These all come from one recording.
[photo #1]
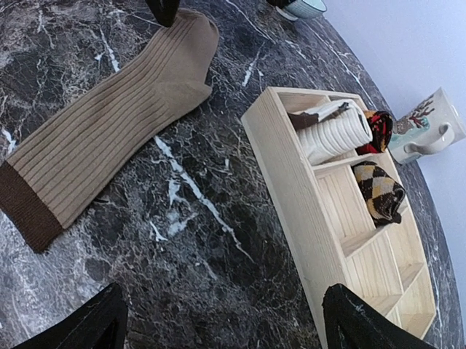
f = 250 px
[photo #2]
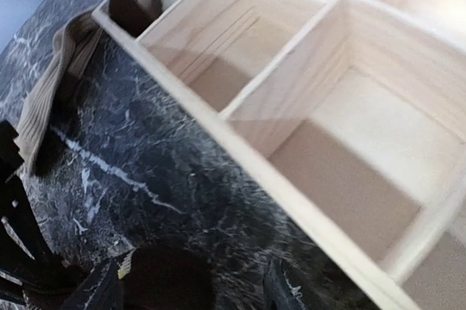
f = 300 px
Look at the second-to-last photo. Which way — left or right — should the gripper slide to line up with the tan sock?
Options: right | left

left

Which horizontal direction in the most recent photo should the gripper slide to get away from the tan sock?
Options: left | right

right

